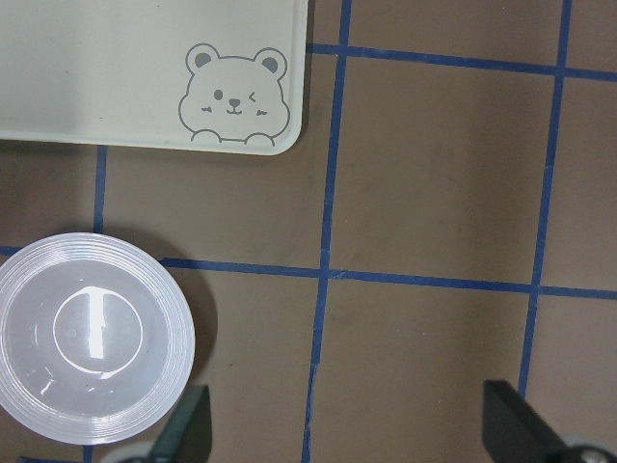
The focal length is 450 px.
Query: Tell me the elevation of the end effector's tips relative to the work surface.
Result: 33.5 centimetres
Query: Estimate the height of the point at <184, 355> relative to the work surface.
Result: 2.9 centimetres
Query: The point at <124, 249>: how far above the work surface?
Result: 3.3 centimetres
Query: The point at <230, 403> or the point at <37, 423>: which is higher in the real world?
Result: the point at <37, 423>
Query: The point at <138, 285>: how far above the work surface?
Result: 2.3 centimetres
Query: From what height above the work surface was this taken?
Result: 48.9 centimetres
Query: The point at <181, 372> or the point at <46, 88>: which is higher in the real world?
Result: the point at <181, 372>
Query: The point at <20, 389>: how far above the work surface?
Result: 2.9 centimetres
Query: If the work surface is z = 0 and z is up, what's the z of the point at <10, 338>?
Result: 2.6 centimetres
